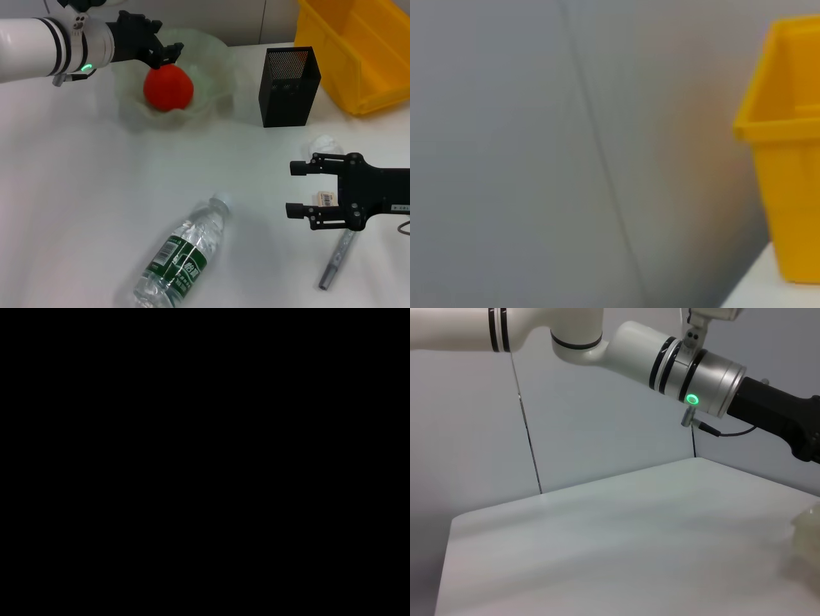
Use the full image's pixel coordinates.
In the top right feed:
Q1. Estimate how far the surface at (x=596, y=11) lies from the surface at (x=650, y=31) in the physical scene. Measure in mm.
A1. 50

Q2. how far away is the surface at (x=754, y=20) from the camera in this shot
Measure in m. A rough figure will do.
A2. 0.54

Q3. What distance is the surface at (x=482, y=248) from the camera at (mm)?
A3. 349

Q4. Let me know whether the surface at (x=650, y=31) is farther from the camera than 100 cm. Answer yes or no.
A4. no

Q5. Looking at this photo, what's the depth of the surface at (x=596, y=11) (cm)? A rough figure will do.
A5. 40

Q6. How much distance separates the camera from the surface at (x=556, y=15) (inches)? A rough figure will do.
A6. 15

